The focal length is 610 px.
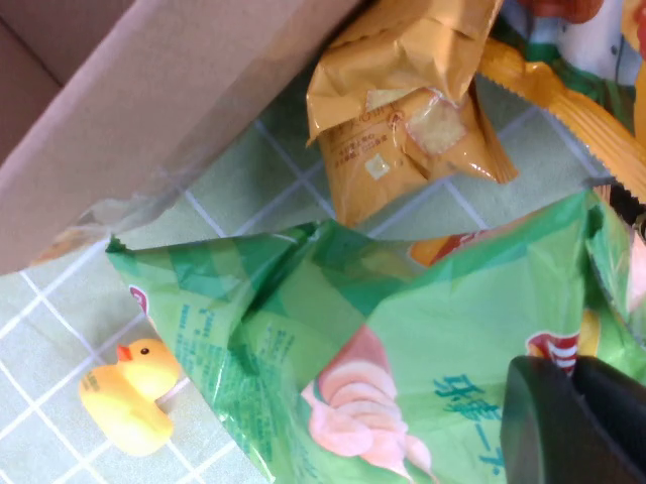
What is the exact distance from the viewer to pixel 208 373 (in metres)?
0.19

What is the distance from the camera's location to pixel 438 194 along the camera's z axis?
0.28m

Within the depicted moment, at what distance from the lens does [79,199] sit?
0.19 m

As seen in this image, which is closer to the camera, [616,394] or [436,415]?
[616,394]

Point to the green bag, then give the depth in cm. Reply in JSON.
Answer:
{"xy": [404, 334], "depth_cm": 14.8}

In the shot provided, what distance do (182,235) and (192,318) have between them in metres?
0.13

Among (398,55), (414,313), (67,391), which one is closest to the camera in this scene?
(414,313)

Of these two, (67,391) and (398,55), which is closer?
(398,55)

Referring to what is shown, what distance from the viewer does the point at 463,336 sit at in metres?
0.14

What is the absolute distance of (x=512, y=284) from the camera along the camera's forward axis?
134 millimetres

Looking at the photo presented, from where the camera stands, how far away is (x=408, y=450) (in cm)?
16.2

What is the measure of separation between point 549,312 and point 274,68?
131 millimetres

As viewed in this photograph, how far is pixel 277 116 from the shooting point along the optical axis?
0.29m

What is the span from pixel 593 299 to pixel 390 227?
157mm

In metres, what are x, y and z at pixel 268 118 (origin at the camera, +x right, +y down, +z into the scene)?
(-0.024, -0.063, 0.290)

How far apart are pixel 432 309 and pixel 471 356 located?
0.01m

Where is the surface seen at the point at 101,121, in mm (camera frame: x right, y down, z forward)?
(-58, -34, 164)

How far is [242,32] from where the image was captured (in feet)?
0.57
